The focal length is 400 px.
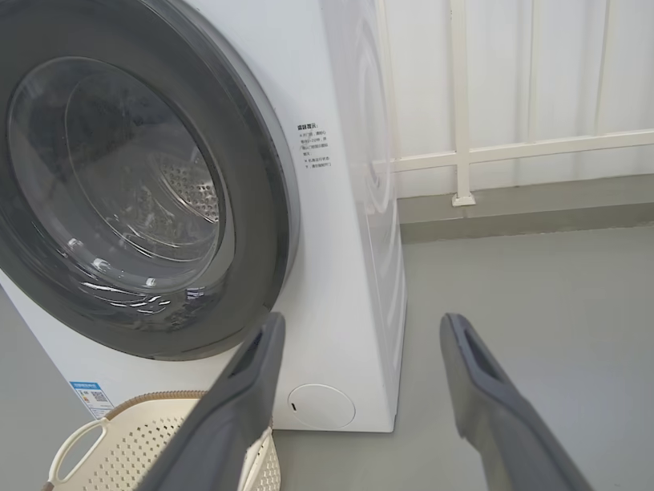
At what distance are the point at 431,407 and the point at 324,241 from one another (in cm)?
36.2

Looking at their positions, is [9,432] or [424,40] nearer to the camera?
[9,432]

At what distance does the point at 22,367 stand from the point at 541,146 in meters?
1.42

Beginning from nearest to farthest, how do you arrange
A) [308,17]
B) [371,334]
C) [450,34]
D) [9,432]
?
1. [308,17]
2. [371,334]
3. [9,432]
4. [450,34]

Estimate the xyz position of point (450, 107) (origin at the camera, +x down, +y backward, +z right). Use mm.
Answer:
(-368, -1054, 327)

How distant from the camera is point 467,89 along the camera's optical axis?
39.56 inches

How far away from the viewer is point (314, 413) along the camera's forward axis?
1.915ft

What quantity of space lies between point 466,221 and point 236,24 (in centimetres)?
86.1

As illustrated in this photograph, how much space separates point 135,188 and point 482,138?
2.974 ft

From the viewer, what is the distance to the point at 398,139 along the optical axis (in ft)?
3.60

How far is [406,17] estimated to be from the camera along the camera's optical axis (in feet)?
3.23

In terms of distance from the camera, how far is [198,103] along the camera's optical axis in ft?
1.25

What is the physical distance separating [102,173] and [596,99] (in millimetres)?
1115

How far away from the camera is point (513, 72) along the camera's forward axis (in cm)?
99.7

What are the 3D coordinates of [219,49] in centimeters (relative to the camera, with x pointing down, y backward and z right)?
(-17.2, -35.8, -9.4)

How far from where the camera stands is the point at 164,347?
53.5 cm

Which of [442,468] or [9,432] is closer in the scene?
[442,468]

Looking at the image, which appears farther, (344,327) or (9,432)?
(9,432)

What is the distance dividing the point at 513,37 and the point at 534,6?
7.7cm

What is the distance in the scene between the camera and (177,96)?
38.9cm

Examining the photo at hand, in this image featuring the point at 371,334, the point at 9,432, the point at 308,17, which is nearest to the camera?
the point at 308,17

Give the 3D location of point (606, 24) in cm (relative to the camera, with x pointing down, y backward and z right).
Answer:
(-52.6, -90.5, 66.2)

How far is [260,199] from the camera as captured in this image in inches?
15.75
